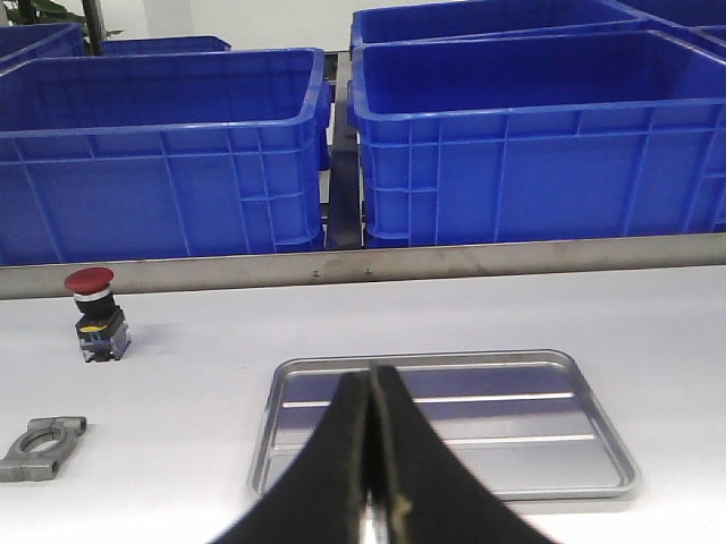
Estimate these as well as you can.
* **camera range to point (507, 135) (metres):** 0.54
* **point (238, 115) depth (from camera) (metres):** 0.83
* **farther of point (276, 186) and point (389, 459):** point (276, 186)
